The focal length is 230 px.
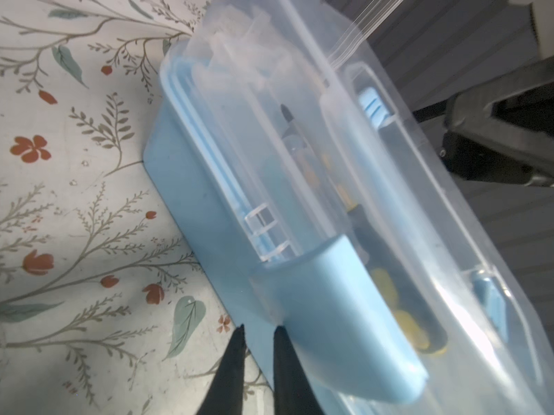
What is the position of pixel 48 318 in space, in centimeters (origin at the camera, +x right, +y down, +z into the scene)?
(-10.5, 4.8, 9.9)

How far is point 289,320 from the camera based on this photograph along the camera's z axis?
0.09 meters

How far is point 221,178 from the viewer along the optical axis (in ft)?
0.34

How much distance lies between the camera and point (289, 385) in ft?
0.22

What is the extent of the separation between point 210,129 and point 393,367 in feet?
0.35

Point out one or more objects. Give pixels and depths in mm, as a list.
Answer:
- blue latch (340, 324): 74 mm

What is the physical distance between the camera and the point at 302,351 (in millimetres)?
90

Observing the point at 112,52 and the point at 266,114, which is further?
the point at 112,52

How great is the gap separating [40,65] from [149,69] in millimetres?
75

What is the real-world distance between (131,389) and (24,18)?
0.733 feet

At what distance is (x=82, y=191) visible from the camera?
0.416ft

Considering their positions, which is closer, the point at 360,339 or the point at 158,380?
the point at 360,339

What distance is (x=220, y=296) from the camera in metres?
0.16

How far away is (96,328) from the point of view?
0.11 meters

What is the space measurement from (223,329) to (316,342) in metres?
0.09

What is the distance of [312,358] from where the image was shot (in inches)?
3.45

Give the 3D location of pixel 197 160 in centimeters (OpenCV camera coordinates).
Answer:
(-4.1, -2.2, 11.7)
